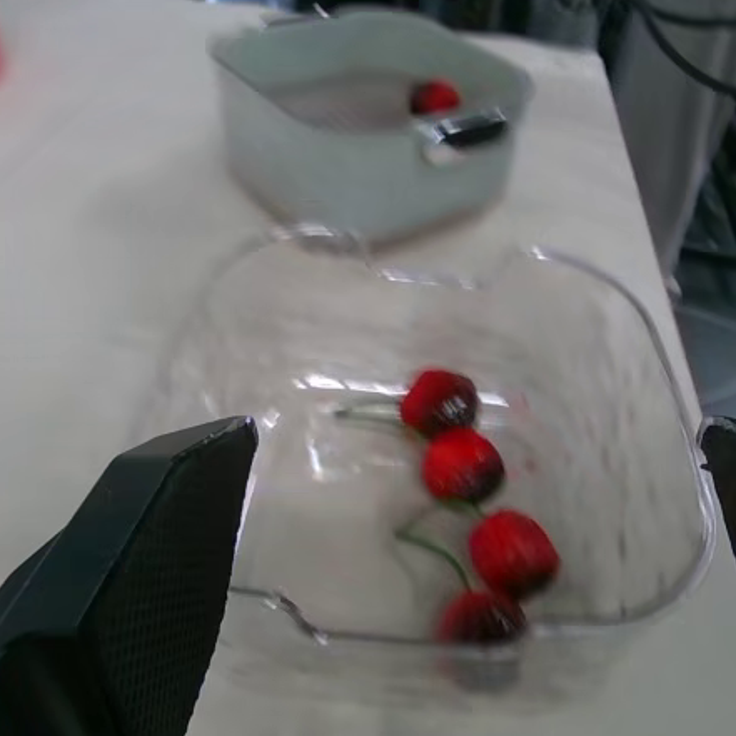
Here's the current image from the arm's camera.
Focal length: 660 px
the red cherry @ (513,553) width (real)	2.7 cm
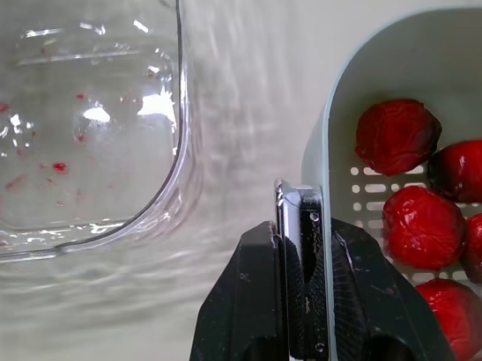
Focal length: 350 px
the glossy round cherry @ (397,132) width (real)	2.8 cm
